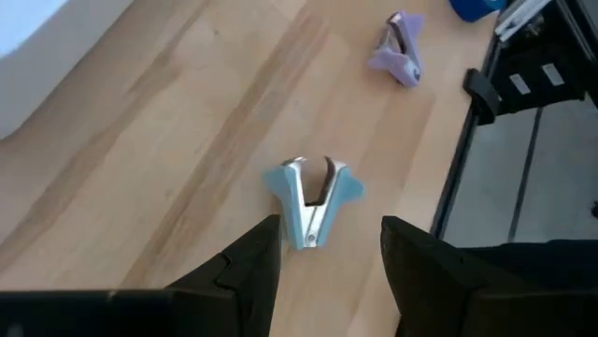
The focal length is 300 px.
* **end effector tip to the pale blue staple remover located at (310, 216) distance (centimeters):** 6.5
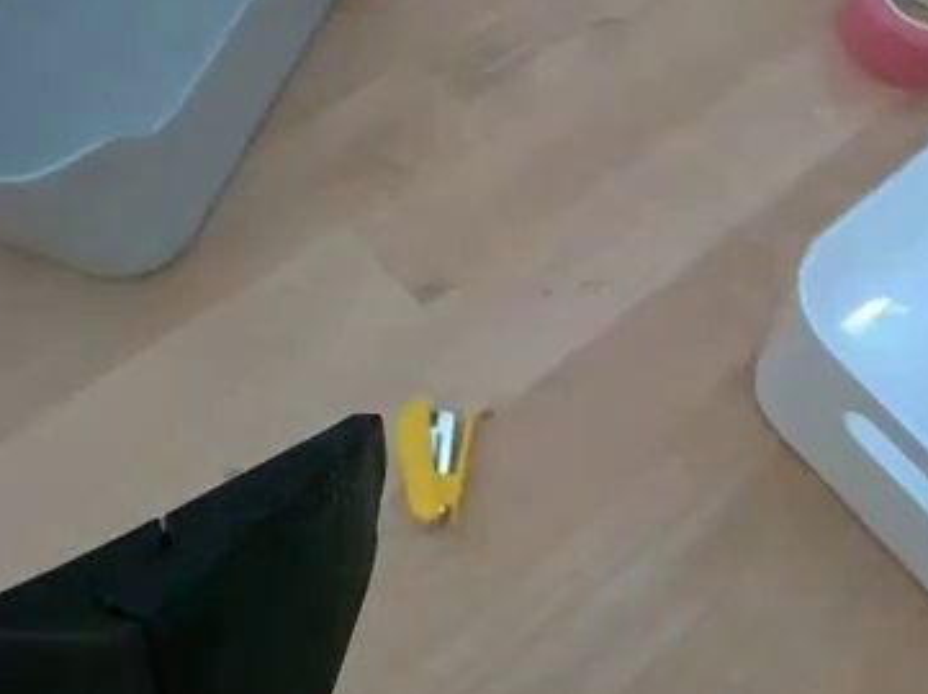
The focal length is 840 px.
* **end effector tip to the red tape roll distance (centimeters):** 31.5
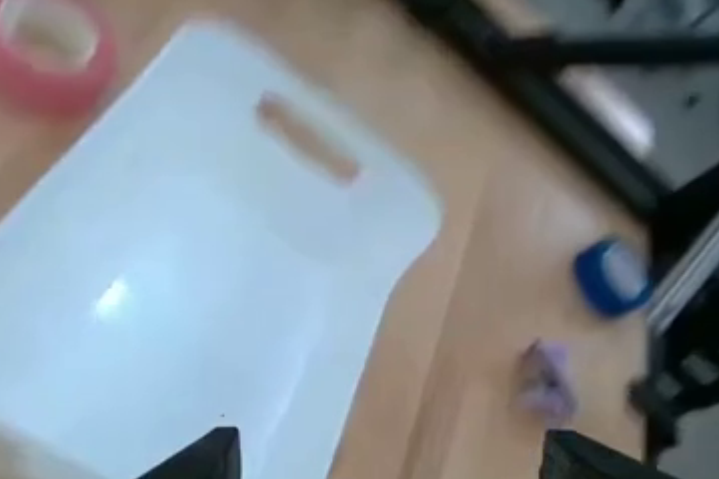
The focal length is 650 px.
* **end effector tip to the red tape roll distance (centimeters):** 27.7
